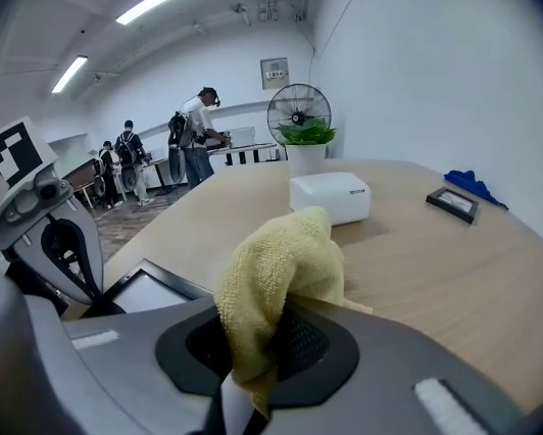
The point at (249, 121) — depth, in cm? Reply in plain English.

About 250 centimetres.

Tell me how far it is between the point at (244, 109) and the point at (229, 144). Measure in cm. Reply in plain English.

The distance is about 108 centimetres.

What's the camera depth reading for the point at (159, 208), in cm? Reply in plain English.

Somewhere near 235 centimetres.

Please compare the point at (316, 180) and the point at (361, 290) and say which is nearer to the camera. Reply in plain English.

The point at (361, 290) is nearer the lens.

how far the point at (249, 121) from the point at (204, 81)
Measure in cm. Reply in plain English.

About 116 centimetres apart.

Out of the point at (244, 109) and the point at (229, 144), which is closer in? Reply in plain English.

It's the point at (229, 144).

